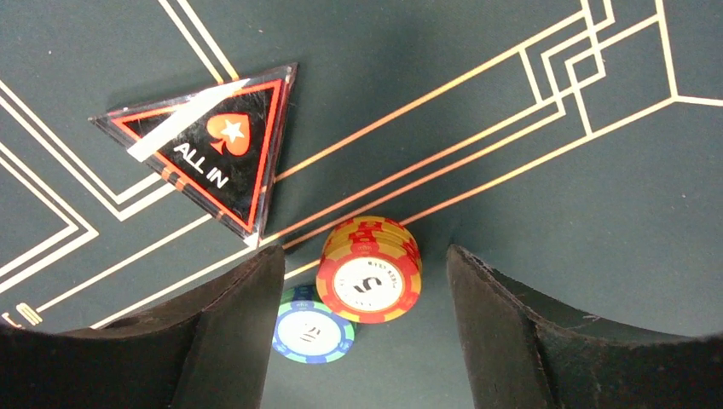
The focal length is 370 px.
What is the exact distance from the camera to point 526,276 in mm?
158

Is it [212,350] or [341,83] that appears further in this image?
[341,83]

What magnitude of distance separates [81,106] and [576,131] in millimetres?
171

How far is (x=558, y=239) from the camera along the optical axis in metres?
0.148

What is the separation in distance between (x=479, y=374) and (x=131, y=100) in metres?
0.143

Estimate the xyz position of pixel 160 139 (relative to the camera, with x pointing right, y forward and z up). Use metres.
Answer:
(-0.070, 0.124, 0.024)

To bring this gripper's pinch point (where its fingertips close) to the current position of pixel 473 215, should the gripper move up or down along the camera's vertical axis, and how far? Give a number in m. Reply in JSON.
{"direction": "up", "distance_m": 0.024}

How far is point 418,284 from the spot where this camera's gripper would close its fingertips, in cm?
2.2

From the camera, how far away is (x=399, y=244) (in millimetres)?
136

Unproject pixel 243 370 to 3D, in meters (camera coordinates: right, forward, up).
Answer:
(-0.035, 0.102, -0.044)

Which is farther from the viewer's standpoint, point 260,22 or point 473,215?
point 473,215

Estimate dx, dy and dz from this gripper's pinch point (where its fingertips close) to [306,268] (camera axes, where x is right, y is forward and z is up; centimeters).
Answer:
(-2.5, 1.0, 0.1)

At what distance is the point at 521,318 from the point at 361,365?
0.127m

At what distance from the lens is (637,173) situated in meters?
0.133

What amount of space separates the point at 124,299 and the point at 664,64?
0.231 metres

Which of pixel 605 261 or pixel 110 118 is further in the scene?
pixel 605 261

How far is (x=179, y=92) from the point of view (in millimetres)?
123

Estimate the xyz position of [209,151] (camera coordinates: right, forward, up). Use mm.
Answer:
(-54, 126, 20)

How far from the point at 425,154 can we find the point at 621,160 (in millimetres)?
70

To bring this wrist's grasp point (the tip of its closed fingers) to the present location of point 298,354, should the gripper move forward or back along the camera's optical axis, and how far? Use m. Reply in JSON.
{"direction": "forward", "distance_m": 0.022}

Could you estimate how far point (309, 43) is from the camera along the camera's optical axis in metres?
0.115

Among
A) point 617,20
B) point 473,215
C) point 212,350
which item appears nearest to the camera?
point 212,350

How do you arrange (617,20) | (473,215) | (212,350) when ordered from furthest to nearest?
(473,215), (617,20), (212,350)

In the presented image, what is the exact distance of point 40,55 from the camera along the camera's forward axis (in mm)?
119

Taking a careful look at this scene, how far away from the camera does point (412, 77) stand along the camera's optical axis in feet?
0.391

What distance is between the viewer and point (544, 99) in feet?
0.398

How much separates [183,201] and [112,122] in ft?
0.120
